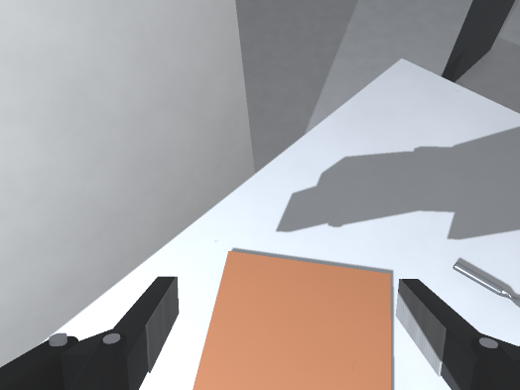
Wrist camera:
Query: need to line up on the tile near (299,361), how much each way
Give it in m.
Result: 0.01m right, then 0.05m down
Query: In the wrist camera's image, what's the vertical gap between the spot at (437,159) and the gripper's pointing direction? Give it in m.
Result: 0.05m up
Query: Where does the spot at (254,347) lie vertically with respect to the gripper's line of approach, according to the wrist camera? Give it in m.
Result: 0.05m down
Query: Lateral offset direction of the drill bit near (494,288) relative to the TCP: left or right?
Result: right
